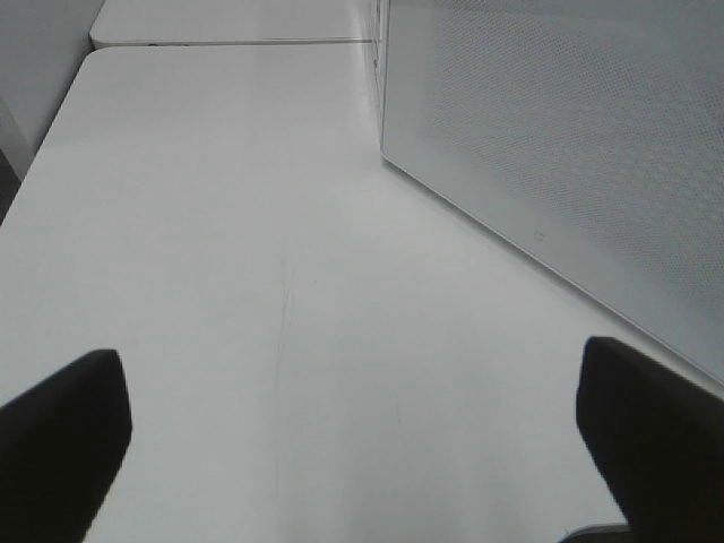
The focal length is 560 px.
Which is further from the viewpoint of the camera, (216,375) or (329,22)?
(329,22)

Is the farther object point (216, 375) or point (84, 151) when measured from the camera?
point (84, 151)

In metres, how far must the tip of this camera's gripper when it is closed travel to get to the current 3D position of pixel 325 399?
0.282

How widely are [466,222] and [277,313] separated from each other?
19.3cm

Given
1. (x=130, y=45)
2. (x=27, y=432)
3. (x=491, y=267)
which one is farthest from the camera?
(x=130, y=45)

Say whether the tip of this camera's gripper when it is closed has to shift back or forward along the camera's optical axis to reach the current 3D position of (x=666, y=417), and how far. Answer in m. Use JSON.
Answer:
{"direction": "back", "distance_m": 0.028}

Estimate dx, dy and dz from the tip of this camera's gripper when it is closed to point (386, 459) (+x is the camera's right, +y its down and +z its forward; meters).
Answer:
(0.017, 0.106, 0.240)

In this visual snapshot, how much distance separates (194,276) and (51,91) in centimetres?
37.2

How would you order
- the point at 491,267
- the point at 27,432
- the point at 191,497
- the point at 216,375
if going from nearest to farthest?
the point at 27,432 < the point at 191,497 < the point at 216,375 < the point at 491,267

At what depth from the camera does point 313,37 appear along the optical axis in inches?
30.38

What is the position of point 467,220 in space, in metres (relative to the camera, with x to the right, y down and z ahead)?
(0.099, -0.025, 0.513)

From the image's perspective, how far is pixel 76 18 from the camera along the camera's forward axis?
0.775 m

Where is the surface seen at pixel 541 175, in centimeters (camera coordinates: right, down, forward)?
(13.9, -5.4, 43.1)

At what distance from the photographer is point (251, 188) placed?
0.549m

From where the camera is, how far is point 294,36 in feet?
2.559

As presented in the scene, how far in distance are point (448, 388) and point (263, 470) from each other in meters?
0.137

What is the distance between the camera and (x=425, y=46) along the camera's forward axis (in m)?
0.465

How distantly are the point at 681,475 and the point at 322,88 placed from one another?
63.6cm

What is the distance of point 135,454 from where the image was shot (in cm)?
36.6

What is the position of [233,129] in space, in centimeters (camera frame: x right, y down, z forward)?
(-14.0, -13.0, 62.1)

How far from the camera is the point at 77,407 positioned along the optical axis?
0.100 meters

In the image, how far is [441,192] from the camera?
1.747ft

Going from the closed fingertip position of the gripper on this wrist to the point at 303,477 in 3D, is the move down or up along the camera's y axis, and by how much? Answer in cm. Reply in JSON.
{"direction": "down", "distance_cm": 11.4}

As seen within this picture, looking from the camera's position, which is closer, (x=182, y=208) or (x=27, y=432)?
(x=27, y=432)

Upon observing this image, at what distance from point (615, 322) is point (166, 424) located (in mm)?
338

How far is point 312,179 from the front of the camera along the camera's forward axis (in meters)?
0.557

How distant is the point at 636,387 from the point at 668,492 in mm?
17
